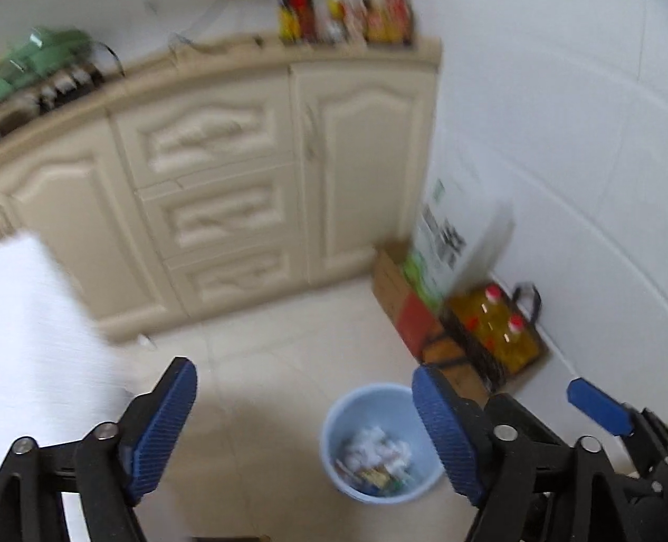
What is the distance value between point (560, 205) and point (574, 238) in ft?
0.234

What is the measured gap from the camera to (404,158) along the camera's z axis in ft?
2.840

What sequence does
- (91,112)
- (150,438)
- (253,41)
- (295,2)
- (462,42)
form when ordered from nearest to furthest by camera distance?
(150,438)
(91,112)
(462,42)
(295,2)
(253,41)

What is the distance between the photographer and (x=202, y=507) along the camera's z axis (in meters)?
0.593

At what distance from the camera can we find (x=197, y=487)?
630 mm

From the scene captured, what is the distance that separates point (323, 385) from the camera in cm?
87.7

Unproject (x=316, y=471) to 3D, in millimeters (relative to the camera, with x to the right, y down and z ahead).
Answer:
(-31, 486, 692)

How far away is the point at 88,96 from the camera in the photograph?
469 millimetres

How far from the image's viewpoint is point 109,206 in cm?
61.4

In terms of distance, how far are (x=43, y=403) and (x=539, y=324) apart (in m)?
0.850

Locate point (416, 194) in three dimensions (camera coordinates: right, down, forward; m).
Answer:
(0.254, -0.234, 0.971)

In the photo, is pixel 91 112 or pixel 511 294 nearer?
pixel 91 112

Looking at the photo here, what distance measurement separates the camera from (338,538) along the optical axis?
1.860 ft

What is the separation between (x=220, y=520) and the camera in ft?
1.891

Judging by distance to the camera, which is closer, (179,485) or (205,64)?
(205,64)

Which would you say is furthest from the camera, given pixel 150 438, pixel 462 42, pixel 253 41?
pixel 253 41

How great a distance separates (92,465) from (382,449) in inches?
29.83

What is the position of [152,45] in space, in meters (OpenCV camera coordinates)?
(-0.585, -0.775, 0.788)

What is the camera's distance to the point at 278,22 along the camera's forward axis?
0.832 metres

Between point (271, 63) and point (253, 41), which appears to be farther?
point (253, 41)

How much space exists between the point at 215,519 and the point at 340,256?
2.711ft

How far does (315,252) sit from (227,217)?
297mm

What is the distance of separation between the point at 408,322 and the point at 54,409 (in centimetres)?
89.7
